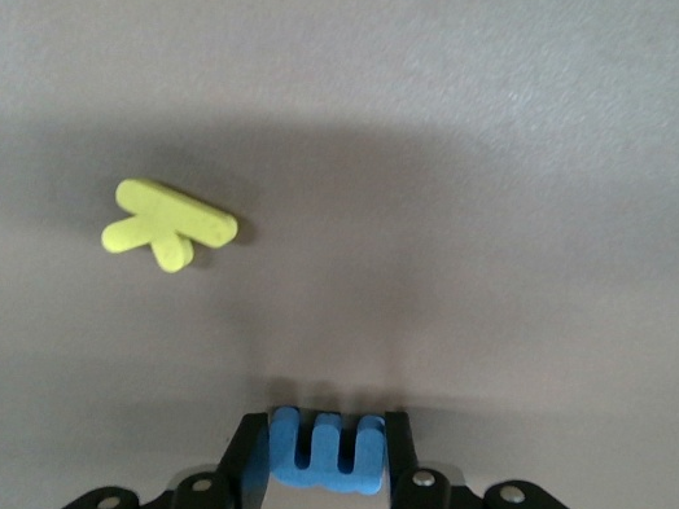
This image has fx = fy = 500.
So how far away from us is the spot at pixel [90, 257] in this picture in centimeters? No need to be exact.
=> About 15 centimeters
Straight-line distance, the spot at pixel [511, 342] to the spot at pixel [487, 466] in centimeters? No need to be exact.
=> About 4 centimeters
Is the camera more than 30 centimeters away from the spot at pixel [528, 411]?
=> No
